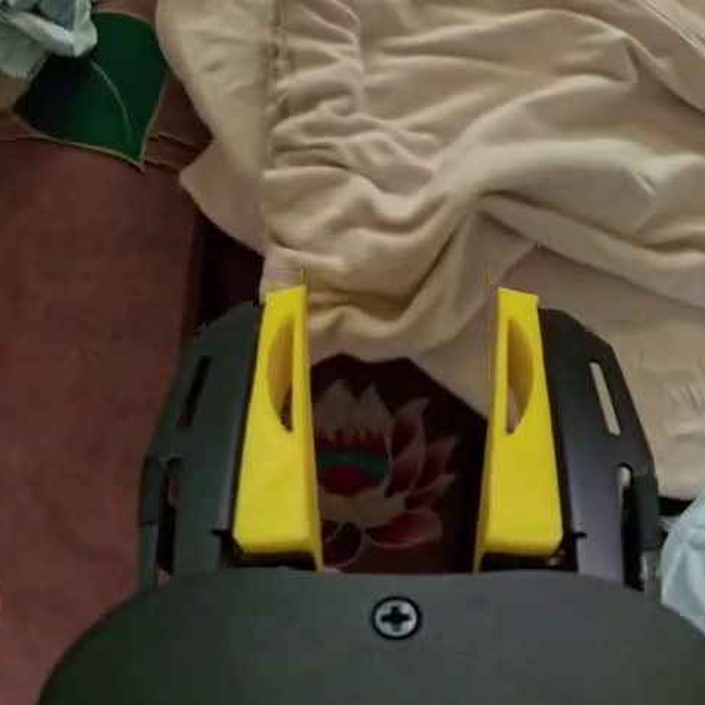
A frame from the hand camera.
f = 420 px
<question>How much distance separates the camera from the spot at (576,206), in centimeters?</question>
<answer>18.1 centimeters</answer>
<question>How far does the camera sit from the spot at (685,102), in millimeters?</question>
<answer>191 millimeters</answer>
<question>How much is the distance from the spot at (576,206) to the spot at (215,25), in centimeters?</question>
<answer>22.8 centimeters</answer>
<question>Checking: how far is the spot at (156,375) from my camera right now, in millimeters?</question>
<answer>257 millimeters</answer>
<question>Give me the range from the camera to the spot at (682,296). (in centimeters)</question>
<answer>20.2 centimeters</answer>
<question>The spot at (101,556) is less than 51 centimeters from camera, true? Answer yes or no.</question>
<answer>yes</answer>
